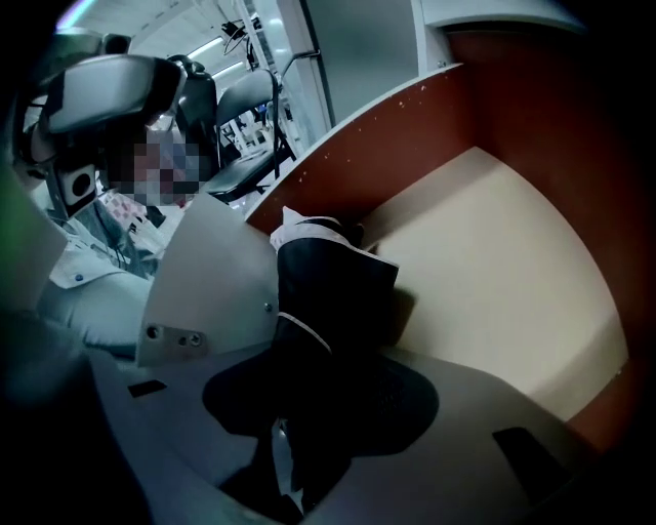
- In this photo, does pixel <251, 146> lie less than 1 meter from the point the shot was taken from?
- No
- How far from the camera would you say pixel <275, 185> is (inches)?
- 5.0 inches.
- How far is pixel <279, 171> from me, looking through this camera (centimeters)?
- The camera is 54.3 centimeters from pixel <279, 171>.
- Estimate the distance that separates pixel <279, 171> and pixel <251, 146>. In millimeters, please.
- Close to 2749 millimeters.
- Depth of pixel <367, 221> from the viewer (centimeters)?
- 17.6 centimeters from the camera.
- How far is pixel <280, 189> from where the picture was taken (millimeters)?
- The camera is 130 millimeters from pixel <280, 189>.
